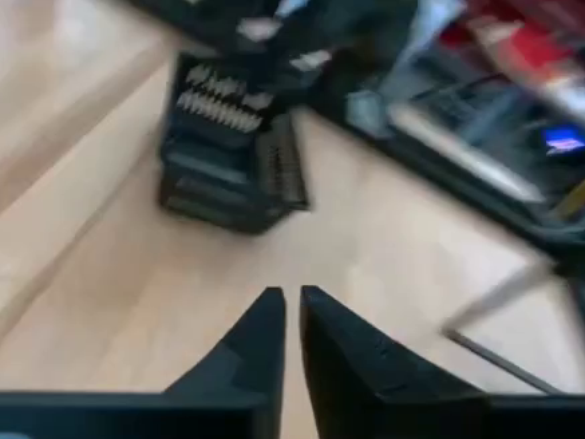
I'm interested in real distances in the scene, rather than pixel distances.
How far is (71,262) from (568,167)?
365.8 centimetres

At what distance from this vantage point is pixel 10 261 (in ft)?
0.723

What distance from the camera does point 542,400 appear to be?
3.6cm

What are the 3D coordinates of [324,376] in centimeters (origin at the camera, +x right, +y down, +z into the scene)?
(0.6, 3.0, 8.2)

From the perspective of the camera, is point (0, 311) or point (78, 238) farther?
point (78, 238)

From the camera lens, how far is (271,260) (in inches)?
12.89

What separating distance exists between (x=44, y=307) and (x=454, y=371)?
30.0 centimetres

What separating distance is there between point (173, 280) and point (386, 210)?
0.869 feet

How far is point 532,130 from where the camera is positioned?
135.11 inches

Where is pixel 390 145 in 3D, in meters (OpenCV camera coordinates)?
(0.116, -0.090, 0.540)

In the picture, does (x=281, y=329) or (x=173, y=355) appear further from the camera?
(x=173, y=355)

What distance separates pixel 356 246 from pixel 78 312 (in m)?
0.245

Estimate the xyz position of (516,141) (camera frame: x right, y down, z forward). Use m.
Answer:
(1.663, -0.586, 3.438)

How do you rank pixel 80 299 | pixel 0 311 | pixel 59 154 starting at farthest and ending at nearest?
pixel 59 154, pixel 80 299, pixel 0 311

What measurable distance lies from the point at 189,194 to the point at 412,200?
0.992ft

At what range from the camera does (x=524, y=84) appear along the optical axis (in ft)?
6.531

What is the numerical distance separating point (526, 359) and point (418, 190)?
0.694 ft

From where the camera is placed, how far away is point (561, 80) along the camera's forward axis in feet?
7.229

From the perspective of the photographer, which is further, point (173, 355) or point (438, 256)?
point (438, 256)

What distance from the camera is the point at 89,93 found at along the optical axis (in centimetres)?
34.6

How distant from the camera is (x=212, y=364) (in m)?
0.064

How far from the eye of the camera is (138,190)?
30.3cm

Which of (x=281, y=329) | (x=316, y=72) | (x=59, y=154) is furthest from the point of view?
(x=316, y=72)
